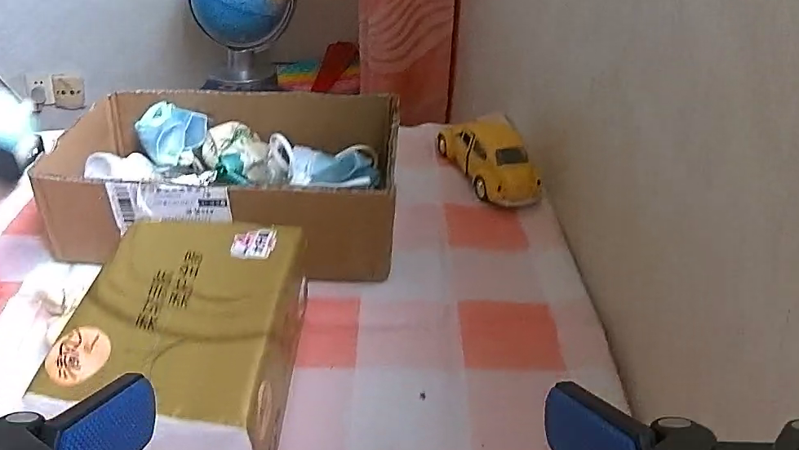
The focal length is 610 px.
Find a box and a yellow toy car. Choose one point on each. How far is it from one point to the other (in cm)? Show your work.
Box: at (348, 225), depth ≈ 34.0 cm
Yellow toy car: at (488, 149), depth ≈ 44.3 cm
Gap across the image ≈ 12.0 cm
Depth gap = 44.3 − 34.0 = 10.3 cm
Distance = √(gap across the image² + depth gap²) = √(12.0² + 10.3²) = 15.8 cm
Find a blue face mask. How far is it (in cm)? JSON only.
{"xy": [170, 130], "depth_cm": 38.9}
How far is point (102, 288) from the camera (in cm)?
26.3
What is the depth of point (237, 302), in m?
0.26
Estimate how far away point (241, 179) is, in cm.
37.3
